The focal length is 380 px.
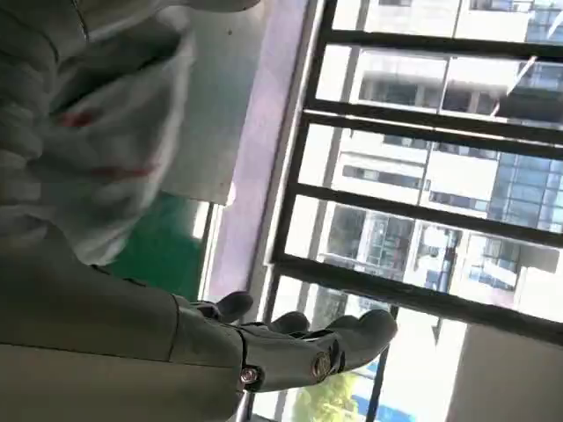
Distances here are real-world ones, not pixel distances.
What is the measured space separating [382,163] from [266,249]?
3.790 ft

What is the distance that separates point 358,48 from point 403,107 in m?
0.63

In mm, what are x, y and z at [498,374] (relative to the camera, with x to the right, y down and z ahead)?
(1527, 1156, 2588)

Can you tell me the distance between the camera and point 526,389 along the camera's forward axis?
8.264 feet

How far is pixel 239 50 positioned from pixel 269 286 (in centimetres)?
264.4

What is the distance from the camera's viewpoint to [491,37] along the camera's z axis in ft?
9.06

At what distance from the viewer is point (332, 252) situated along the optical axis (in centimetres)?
315.6

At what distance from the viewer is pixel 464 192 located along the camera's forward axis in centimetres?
284.7

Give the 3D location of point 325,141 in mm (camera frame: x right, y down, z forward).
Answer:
(366, -582, 3165)

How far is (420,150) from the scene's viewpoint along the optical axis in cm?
295.8

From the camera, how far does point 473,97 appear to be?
2.81m

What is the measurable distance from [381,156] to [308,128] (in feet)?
2.13

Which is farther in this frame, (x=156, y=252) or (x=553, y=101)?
(x=553, y=101)

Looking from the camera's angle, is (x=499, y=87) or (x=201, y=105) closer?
(x=201, y=105)

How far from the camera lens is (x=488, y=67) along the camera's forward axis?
9.131 ft

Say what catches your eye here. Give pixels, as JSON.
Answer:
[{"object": "parcel", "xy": [116, 132]}]

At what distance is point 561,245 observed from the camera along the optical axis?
260.1 centimetres
